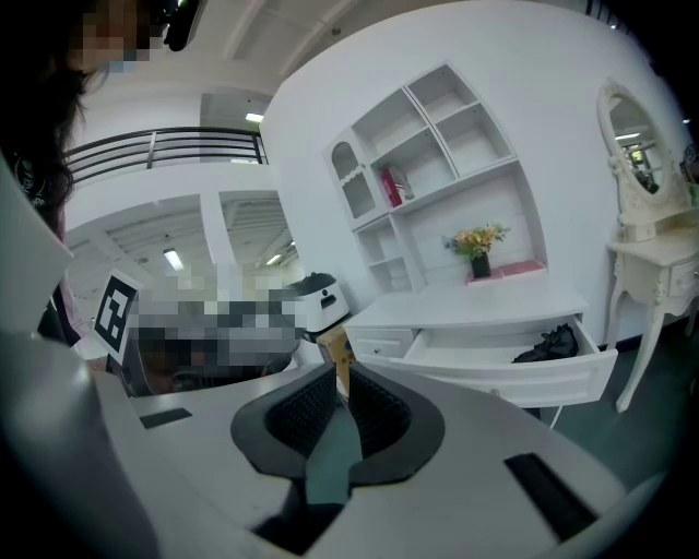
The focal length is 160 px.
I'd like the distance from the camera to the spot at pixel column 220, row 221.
Around 55.0 in
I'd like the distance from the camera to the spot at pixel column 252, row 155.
Around 73.5 in
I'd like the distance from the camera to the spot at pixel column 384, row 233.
Around 46.7 in
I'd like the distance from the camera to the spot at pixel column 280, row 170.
Around 68.6 in
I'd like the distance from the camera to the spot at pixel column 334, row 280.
Around 56.6 in
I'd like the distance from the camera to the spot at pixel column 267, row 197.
Around 77.9 in
